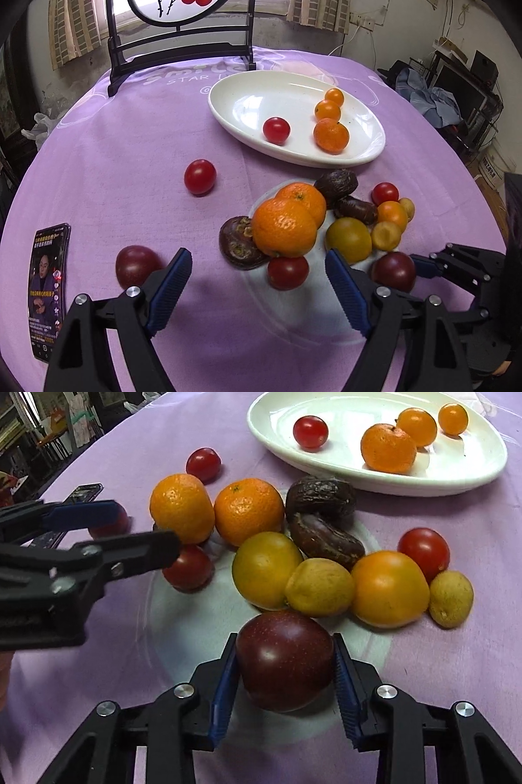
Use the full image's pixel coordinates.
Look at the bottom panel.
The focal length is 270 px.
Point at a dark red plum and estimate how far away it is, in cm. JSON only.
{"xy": [285, 660], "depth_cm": 9.1}
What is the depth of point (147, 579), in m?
0.172
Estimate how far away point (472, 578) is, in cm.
13.5
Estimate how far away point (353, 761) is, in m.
0.094
